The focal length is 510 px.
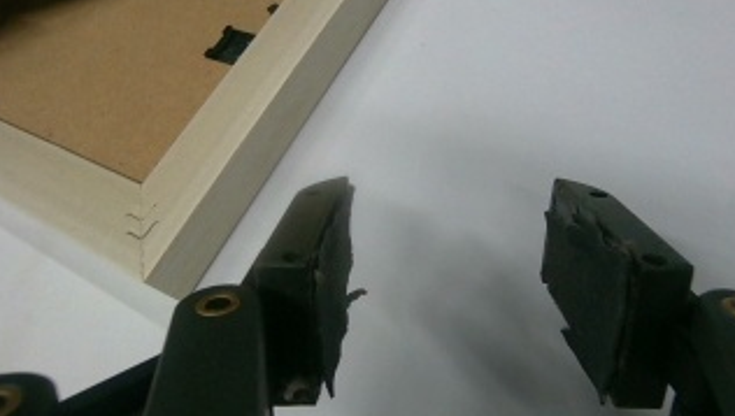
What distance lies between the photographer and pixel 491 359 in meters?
0.118

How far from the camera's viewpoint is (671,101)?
0.135m

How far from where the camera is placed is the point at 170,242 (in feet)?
0.451

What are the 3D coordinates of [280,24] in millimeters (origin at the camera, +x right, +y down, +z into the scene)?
(-28, -61, 167)

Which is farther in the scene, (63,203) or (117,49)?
(117,49)

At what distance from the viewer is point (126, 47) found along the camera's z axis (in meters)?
0.192

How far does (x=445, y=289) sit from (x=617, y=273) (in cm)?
6.1

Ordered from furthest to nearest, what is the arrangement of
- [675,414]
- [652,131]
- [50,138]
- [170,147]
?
[50,138] → [170,147] → [652,131] → [675,414]

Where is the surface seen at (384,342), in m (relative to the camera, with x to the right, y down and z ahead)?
(0.005, 0.034, 0.128)

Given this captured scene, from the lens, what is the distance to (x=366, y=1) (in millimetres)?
174

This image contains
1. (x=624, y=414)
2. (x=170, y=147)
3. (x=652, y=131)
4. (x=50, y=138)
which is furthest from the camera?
(x=50, y=138)

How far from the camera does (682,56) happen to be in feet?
0.459

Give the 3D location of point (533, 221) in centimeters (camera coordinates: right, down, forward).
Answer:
(4.4, 0.4, 13.1)

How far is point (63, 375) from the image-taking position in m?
0.151

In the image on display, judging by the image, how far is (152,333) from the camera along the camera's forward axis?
0.489ft

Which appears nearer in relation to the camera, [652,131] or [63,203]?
[652,131]

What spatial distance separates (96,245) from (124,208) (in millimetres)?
12

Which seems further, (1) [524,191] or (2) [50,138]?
(2) [50,138]

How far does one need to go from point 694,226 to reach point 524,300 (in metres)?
0.045

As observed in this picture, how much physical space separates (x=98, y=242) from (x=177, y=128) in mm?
42

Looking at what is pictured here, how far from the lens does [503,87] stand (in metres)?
0.153

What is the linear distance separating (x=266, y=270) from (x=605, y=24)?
0.138m

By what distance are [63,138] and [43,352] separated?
7.0 centimetres
